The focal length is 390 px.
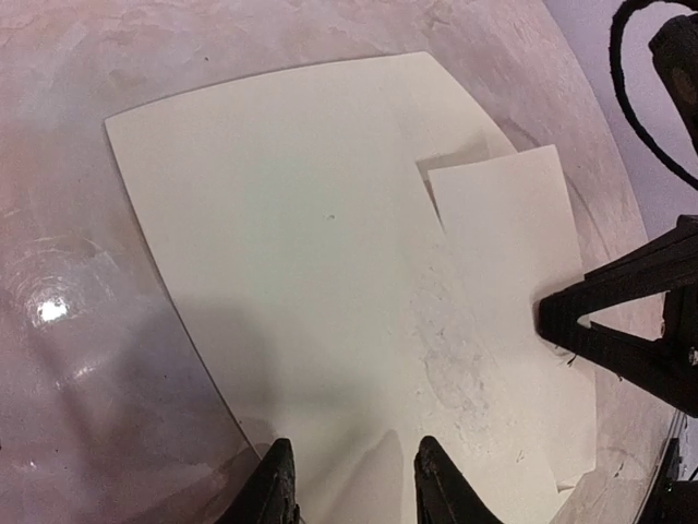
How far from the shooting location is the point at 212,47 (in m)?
0.112

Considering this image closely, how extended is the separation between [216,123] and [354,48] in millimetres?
79

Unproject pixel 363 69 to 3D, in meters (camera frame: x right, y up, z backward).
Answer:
(0.006, 0.081, -0.148)

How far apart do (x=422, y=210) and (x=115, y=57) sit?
0.388 feet

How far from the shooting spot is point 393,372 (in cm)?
12.0

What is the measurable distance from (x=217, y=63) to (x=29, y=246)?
0.269ft

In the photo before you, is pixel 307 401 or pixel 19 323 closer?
pixel 19 323

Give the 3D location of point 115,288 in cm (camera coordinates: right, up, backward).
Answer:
(-5.8, -0.6, -8.4)

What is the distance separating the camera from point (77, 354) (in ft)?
0.246

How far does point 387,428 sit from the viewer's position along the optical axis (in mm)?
115

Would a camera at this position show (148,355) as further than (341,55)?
No

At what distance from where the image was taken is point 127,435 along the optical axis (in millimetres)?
77

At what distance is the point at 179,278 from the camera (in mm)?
93

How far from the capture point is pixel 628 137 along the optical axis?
1.312ft

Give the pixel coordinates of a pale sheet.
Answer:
[508,285]

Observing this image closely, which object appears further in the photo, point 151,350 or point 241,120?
point 241,120

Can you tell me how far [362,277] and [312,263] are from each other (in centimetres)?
1.7

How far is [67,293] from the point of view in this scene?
7.6 cm
